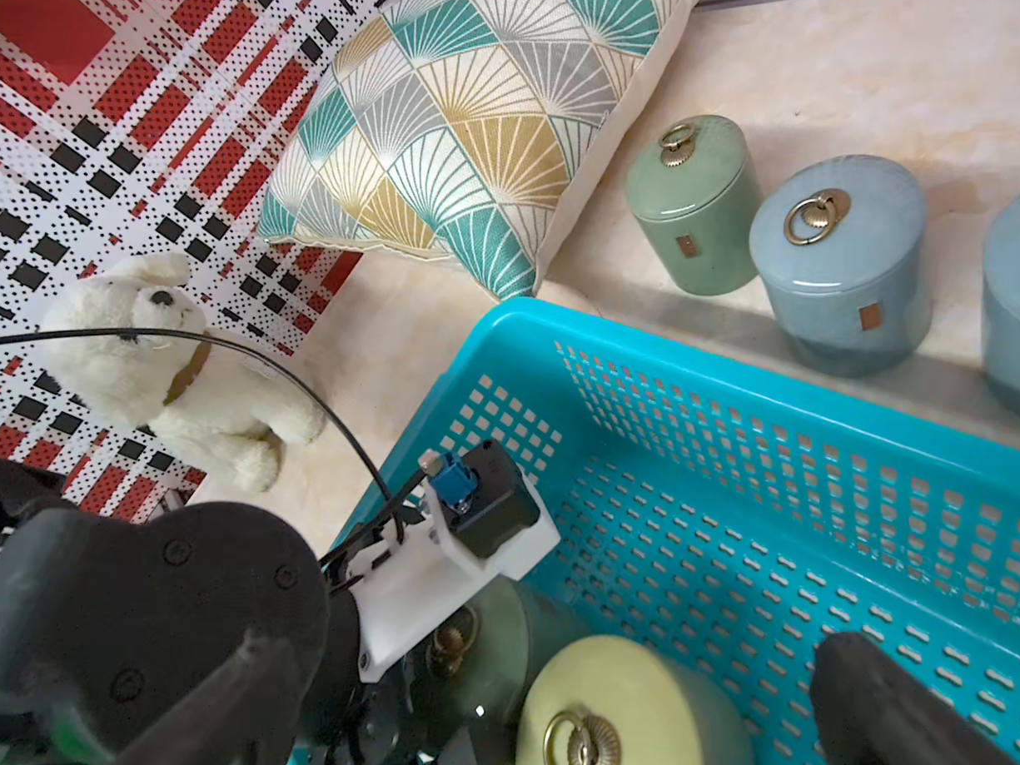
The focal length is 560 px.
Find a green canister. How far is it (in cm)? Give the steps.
Location: (695, 196)
Opposite edges: (641, 225), (759, 189)
Size in pixels = √((759 - 641)² + (225 - 189)²) = 123 px
Actual size ≈ 7.7 cm
Distance = focal length · actual size / size in pixels = 560 · 7.7 / 123 = 35.1 cm
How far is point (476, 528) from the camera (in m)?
0.214
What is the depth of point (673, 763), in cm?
20.1
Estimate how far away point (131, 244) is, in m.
0.605
